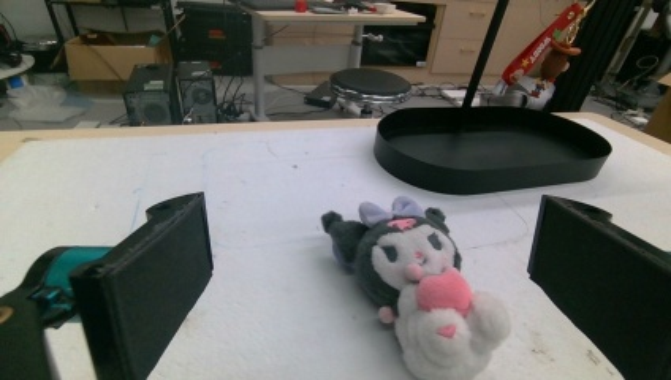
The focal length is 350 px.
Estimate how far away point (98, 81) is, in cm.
210.6
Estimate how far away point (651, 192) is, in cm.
38.1
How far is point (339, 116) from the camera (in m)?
2.169
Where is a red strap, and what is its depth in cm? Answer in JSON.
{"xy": [568, 16], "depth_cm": 39.6}
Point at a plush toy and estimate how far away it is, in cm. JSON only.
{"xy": [394, 249], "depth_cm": 20.2}
